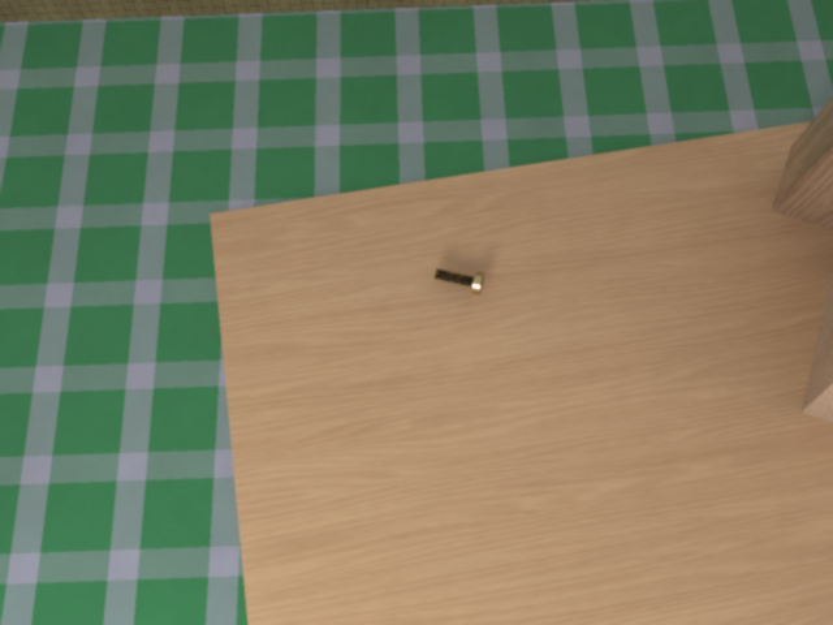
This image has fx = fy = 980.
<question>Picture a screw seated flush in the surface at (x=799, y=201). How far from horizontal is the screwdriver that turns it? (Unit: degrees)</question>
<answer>16 degrees.</answer>
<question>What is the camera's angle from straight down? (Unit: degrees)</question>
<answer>24 degrees.</answer>
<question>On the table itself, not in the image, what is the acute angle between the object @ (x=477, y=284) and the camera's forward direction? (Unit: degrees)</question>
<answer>73 degrees.</answer>
